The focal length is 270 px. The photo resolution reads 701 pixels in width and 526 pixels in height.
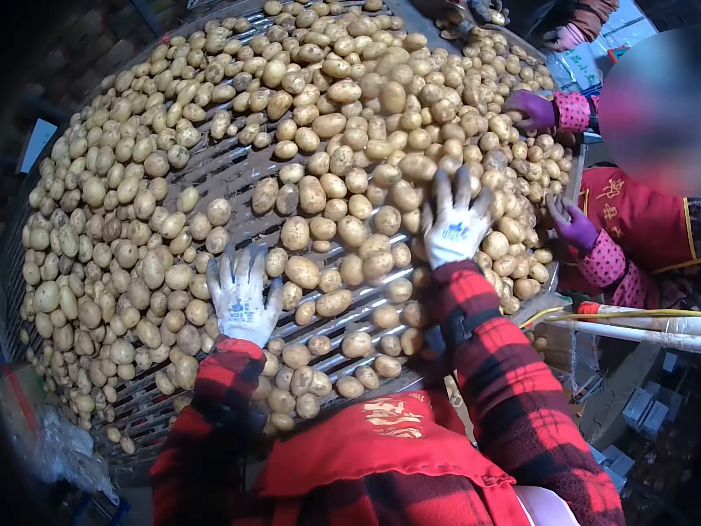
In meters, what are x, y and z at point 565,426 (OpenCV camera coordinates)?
(0.204, 0.159, 0.161)

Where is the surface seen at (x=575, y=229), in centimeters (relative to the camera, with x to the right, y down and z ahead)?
(44.1, -7.6, 39.5)

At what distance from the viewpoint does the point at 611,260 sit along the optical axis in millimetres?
337

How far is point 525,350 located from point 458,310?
0.115 metres

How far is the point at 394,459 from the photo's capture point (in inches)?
6.86

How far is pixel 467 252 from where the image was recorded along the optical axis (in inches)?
16.00

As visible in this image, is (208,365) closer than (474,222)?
Yes

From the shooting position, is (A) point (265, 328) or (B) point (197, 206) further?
(B) point (197, 206)

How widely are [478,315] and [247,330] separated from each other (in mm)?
338

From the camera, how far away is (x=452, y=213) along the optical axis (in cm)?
39.8

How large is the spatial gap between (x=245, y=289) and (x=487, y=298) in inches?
14.21

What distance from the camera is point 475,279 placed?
360mm

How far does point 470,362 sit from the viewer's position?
319mm

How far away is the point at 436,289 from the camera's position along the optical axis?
400mm

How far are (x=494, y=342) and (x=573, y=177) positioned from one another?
58.1 centimetres

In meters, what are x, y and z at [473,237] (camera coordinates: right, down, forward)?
(0.198, -0.044, 0.403)

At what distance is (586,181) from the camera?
48.9cm

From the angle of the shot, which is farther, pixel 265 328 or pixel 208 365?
pixel 265 328

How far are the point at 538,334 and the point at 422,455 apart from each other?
724 millimetres

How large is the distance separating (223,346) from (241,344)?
3.0cm

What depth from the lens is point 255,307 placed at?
1.280 ft
